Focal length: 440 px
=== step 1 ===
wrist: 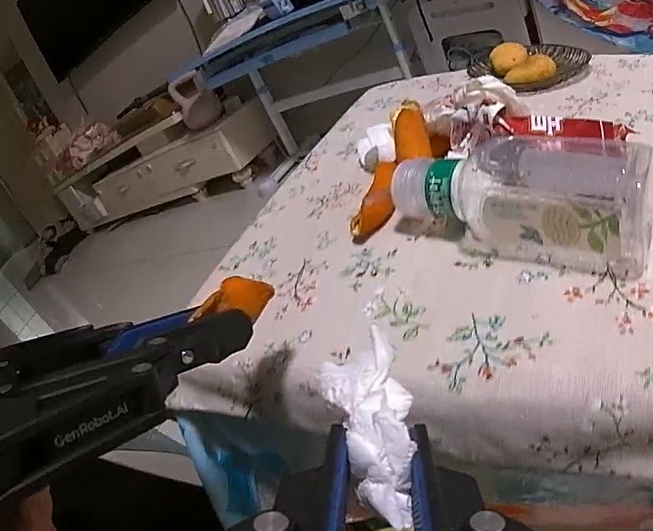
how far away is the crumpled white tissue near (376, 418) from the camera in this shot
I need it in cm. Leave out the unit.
11.6

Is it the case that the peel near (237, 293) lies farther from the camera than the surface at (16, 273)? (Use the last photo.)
no

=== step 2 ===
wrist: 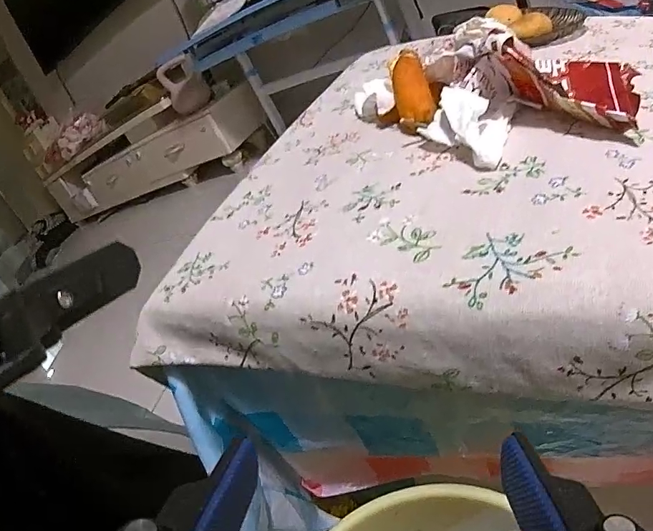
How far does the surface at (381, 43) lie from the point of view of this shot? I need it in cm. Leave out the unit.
142.0

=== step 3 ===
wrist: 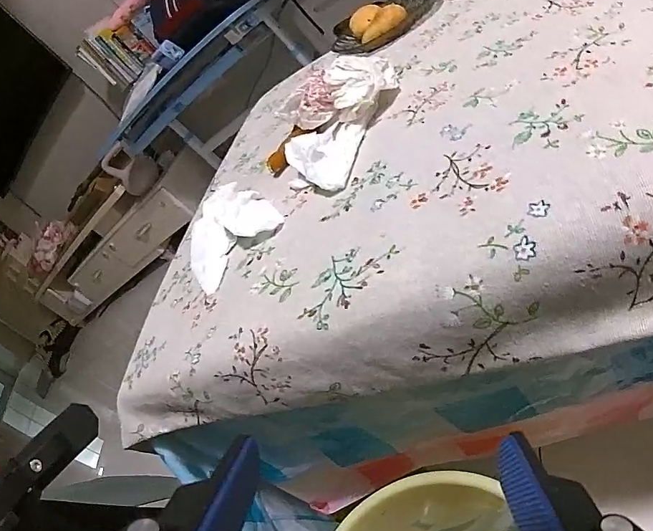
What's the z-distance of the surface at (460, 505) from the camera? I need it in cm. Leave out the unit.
31.8

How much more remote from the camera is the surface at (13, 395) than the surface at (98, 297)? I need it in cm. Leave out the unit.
128.7

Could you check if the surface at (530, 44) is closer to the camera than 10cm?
no

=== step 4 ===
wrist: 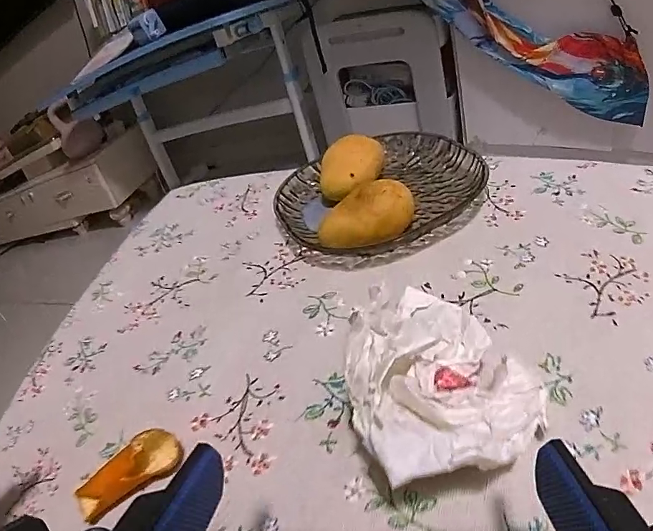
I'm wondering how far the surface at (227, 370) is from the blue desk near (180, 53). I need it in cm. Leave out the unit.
99.6

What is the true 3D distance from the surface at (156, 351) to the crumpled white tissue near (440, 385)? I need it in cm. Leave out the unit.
18.6

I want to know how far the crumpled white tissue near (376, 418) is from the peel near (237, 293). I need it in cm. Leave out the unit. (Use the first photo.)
9.9

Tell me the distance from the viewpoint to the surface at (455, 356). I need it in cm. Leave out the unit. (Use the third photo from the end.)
17.9

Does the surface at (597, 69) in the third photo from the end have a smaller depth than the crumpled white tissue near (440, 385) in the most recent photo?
no

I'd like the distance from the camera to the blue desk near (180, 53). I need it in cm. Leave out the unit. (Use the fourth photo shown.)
96.6

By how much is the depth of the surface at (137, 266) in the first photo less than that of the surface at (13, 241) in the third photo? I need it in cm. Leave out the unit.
79.2

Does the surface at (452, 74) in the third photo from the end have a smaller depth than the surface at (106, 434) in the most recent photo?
no

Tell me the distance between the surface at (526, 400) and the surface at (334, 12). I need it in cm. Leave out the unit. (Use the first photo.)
119.7

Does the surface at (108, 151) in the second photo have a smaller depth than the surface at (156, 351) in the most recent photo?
no

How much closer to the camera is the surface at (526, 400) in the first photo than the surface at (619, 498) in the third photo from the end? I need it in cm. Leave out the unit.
21.8

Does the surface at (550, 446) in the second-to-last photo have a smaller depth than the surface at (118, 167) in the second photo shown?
yes

